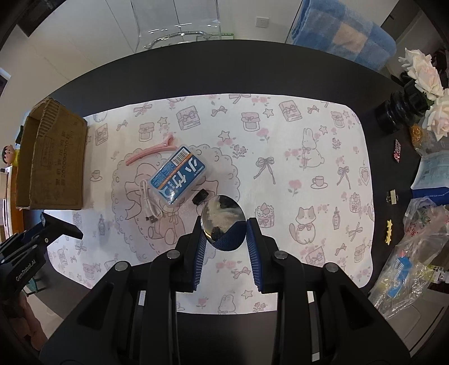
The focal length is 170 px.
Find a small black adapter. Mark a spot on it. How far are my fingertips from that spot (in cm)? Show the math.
Where the fingertips would meet: pixel (226, 225), depth ≈ 12.9 cm
Small black adapter: pixel (200, 196), depth ≈ 24.3 cm
Ahead = object depth - fingertip depth = 24.3 - 12.9 = 11.4 cm
Right of the fingertips ≈ -3.6 cm
Down from the fingertips ≈ -1.1 cm
Total distance = √(ahead² + right² + down²) = √(11.4² + (-3.6)² + (-1.1)²) = 12.0 cm
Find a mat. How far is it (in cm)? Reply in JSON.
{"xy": [281, 157], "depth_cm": 27.0}
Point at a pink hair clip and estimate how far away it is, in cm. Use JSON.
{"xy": [149, 153], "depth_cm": 26.6}
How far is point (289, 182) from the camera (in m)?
0.264
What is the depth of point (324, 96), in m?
0.289
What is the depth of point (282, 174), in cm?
26.6
